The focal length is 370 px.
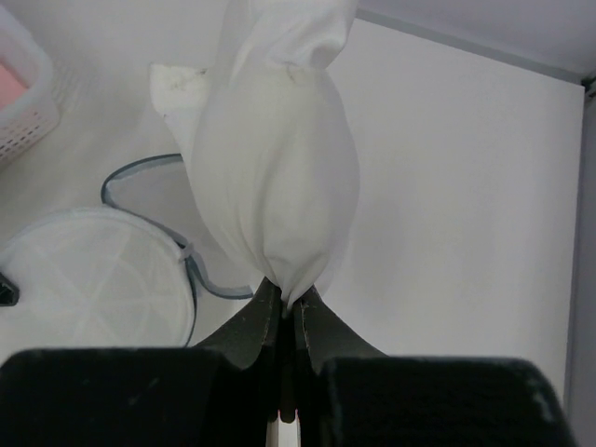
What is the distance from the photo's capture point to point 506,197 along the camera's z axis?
515 millimetres

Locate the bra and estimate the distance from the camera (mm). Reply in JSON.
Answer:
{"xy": [279, 158], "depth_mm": 124}

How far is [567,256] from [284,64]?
0.546m

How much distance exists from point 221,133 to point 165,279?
0.666 ft

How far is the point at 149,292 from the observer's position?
0.304 m

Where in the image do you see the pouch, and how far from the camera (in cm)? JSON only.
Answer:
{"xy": [93, 279], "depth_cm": 29.1}

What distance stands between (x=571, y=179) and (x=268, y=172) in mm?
585

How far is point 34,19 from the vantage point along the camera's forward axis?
50.4cm

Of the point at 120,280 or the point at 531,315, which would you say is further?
the point at 531,315

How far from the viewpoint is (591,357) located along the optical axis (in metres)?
0.472

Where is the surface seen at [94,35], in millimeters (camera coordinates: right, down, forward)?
(-286, -268, 507)

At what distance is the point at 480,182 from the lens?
516 millimetres

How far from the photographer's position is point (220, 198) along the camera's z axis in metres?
0.139

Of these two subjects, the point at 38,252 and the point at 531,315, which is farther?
the point at 531,315

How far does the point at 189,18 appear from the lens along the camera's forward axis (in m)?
0.528

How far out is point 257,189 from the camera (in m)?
0.126

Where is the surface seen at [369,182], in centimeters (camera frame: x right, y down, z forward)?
(9.7, -5.9, 49.8)

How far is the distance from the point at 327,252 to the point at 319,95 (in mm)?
56

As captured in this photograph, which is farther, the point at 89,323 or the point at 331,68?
the point at 331,68
